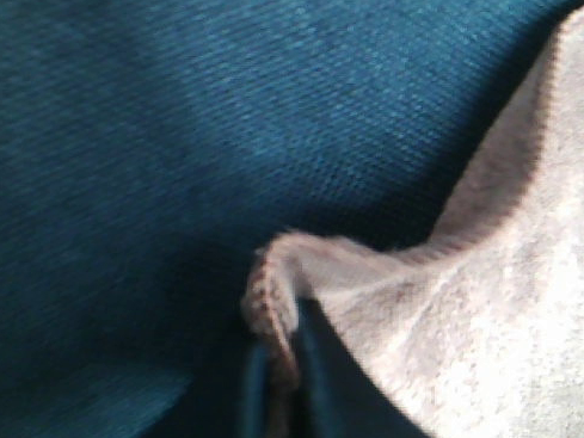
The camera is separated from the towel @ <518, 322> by 0.146 m.
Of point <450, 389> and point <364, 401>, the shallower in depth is point <364, 401>.
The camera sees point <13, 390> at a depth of 0.102 m.
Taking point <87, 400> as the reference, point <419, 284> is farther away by 0.021 m.
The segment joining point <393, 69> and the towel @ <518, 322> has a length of 0.071 m.
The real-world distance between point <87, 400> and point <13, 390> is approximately 0.013 m.
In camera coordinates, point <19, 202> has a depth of 0.094 m.
